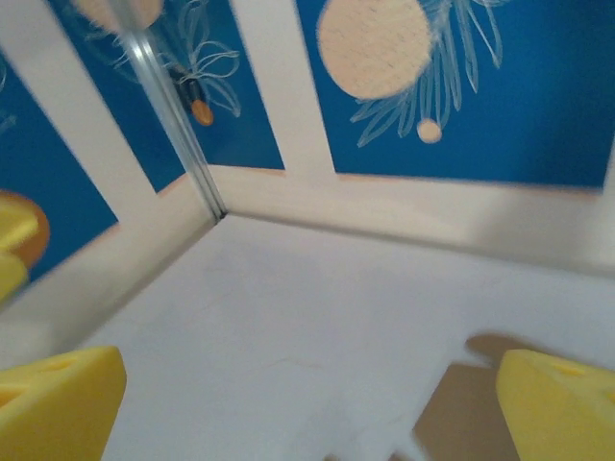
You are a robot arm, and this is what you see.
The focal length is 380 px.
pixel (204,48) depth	28 in.
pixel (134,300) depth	32 in.
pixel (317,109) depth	27 in.
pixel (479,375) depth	19 in.
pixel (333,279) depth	27 in.
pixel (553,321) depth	20 in.
